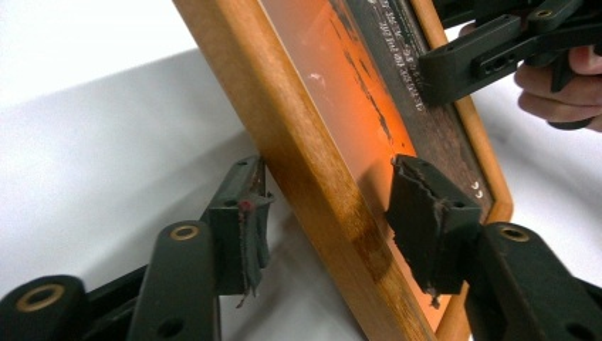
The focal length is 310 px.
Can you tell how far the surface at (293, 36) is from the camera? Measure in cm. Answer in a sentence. The surface at (293, 36) has a depth from the camera of 10.0 cm.
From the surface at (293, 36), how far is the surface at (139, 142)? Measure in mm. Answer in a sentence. Taking depth into account, the surface at (293, 36) and the surface at (139, 142) are 83 mm apart.
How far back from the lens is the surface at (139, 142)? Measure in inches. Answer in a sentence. Measured from the camera, the surface at (139, 142) is 5.3 in away.
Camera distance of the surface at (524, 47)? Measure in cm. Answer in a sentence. The camera sees the surface at (524, 47) at a depth of 11.9 cm.
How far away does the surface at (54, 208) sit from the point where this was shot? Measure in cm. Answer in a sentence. From where the picture was taken, the surface at (54, 208) is about 11.0 cm away.
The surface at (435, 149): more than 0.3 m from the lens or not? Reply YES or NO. NO
